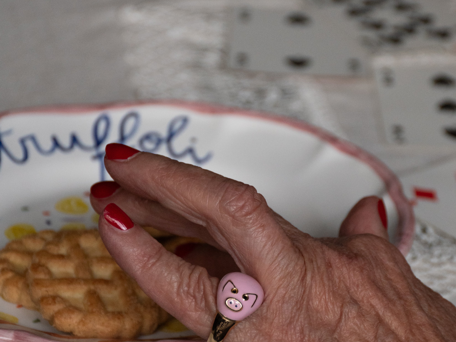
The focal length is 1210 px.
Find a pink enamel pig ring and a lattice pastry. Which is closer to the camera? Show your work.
Pink enamel pig ring: at (234, 304), depth: about 41.1 cm
Lattice pastry: at (89, 290), depth: about 45.6 cm
Comparison: 41.1 < 45.6
Closer: pink enamel pig ring
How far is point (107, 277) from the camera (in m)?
0.472
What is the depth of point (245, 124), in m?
0.561
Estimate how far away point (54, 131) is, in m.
0.554
